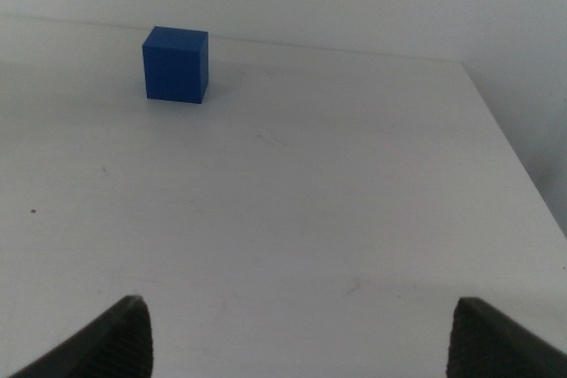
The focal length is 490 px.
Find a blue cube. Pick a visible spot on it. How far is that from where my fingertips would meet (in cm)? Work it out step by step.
Where the fingertips would meet: pixel (300, 333), depth ≈ 11.9 cm
Blue cube: pixel (174, 65), depth ≈ 44.9 cm
Forward = object depth - fingertip depth = 44.9 - 11.9 = 33.0 cm
Right of the fingertips ≈ -9.3 cm
Down from the fingertips ≈ -15.4 cm
Straight-line distance = √(forward² + right² + down²) = √(33.0² + (-9.3)² + (-15.4)²) = 37.6 cm
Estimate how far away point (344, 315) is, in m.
0.291
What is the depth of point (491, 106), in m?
0.647
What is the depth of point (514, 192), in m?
0.409
